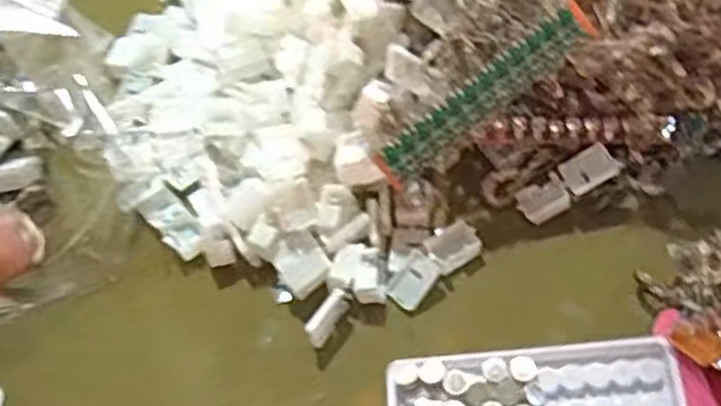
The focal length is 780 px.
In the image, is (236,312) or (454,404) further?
(236,312)

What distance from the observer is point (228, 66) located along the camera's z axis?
0.472m

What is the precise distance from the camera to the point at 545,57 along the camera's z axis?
1.233 feet

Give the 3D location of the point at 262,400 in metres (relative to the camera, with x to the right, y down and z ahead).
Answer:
(-0.046, 0.096, 0.390)

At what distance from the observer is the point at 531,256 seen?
405 mm

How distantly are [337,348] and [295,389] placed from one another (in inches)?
1.09

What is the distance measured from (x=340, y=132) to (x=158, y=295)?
128mm

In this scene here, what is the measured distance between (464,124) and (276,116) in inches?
4.23

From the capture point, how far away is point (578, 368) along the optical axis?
13.37 inches

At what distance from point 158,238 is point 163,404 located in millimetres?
92

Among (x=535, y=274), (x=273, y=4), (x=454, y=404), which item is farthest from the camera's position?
(x=273, y=4)

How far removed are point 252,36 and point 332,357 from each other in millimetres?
192

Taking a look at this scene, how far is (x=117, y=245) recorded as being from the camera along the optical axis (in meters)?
0.446

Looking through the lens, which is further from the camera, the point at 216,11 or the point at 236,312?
the point at 216,11

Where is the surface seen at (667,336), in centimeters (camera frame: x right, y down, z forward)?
(13.8, 6.0, 33.4)

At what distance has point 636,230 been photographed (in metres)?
0.405

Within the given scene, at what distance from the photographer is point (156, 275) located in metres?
0.435

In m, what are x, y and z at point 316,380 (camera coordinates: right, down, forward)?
(-0.020, 0.088, 0.389)

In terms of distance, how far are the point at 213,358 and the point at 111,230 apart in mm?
97

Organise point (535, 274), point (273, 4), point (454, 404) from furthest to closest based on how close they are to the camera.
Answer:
point (273, 4), point (535, 274), point (454, 404)

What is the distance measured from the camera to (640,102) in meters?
0.398

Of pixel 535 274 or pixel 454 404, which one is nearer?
pixel 454 404

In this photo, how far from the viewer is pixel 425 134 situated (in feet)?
1.281
